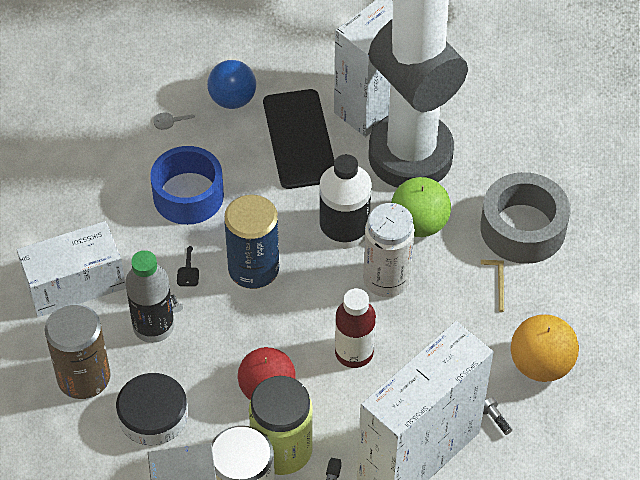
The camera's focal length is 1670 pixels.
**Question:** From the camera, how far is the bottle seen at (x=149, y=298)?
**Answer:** 2.01 meters.

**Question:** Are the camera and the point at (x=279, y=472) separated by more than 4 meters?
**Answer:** No.

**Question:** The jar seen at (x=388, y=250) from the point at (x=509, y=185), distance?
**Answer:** 0.23 meters.

